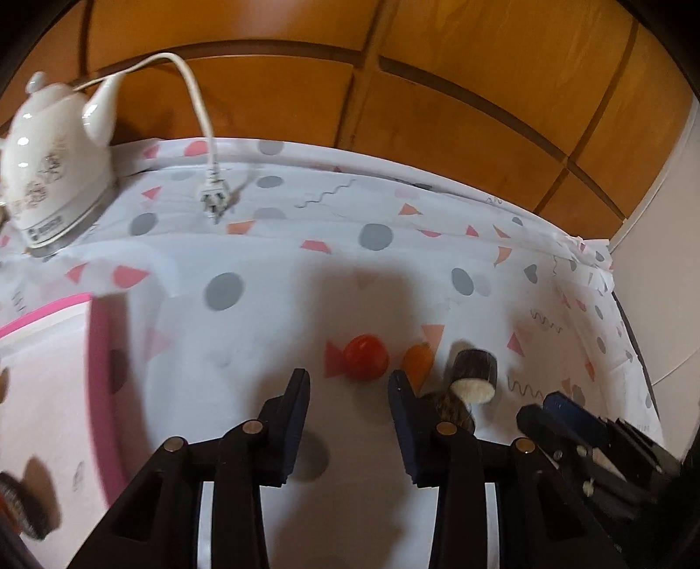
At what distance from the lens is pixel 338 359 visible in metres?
0.170

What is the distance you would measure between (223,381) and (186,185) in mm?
221

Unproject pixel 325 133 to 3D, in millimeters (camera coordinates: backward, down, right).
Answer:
(-280, -209, -27)

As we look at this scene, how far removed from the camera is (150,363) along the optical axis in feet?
0.430

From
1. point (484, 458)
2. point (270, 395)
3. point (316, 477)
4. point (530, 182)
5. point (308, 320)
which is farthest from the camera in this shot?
point (530, 182)

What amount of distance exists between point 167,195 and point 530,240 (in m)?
0.506

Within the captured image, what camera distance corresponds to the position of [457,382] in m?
0.160

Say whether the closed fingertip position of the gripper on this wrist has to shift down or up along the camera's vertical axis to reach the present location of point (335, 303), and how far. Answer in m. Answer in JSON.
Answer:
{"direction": "up", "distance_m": 0.036}

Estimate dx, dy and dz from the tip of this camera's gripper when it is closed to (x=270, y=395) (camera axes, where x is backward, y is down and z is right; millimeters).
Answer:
(-13, 16, -44)

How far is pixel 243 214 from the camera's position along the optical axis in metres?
0.225

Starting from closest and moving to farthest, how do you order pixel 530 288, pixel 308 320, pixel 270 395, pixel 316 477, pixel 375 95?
pixel 316 477
pixel 270 395
pixel 308 320
pixel 375 95
pixel 530 288

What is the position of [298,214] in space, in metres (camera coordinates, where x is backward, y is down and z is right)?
(-0.238, -0.085, -0.046)

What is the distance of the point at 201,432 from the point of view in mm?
120

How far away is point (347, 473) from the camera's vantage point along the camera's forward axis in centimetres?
12.8

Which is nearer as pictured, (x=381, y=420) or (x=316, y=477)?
(x=316, y=477)

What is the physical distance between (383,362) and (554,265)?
0.335 metres

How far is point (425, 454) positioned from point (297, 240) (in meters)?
0.183

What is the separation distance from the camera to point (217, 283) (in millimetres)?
172

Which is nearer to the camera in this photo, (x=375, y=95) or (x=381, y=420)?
(x=381, y=420)

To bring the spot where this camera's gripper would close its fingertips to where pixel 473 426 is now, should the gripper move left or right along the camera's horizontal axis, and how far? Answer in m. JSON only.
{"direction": "right", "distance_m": 0.081}

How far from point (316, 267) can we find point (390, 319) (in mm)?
69

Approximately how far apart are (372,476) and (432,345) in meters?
0.108

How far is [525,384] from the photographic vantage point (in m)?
0.202

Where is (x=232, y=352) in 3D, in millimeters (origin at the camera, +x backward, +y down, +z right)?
(-150, 29, -70)

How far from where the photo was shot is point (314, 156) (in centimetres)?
28.1

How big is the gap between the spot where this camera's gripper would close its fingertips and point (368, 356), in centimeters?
2.7

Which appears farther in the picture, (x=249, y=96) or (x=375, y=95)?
(x=375, y=95)
